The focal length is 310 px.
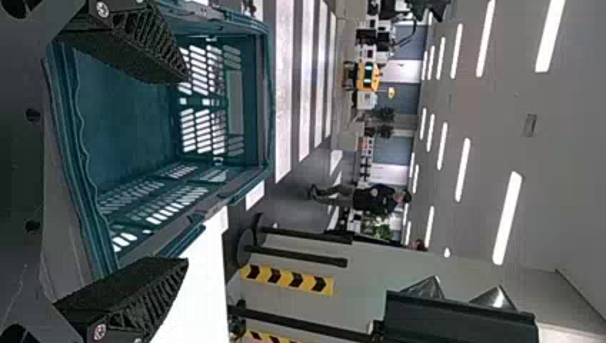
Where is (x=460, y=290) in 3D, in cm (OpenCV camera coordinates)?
(125.8, 96.5, 245.4)

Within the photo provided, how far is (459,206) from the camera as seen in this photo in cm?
595.4

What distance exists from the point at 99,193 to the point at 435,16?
6.394 meters

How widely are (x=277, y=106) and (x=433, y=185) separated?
21.831 ft

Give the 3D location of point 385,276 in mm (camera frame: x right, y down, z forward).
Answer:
(693, 901, 2613)

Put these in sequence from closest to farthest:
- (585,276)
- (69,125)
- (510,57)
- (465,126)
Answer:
(69,125) < (585,276) < (510,57) < (465,126)

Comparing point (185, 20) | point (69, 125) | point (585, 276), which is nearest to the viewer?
point (69, 125)

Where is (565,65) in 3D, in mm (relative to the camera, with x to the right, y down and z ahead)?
(2523, -1014, 2956)

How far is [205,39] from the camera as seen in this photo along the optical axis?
1.398 feet

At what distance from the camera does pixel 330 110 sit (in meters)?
6.215

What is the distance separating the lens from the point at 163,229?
0.271 m

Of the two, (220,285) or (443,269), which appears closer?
(220,285)

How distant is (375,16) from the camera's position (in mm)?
8139

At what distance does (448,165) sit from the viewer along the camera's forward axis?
7271mm

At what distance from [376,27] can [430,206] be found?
511.5 cm

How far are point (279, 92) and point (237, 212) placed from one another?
1.351 metres

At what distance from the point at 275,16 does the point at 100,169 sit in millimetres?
2869

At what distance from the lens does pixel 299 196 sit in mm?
4438

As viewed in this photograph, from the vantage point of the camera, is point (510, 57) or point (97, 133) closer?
point (97, 133)

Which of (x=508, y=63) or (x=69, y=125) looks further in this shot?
(x=508, y=63)

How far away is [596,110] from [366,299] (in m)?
2.391

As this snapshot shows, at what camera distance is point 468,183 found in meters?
5.599

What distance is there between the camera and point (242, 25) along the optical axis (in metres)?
0.335
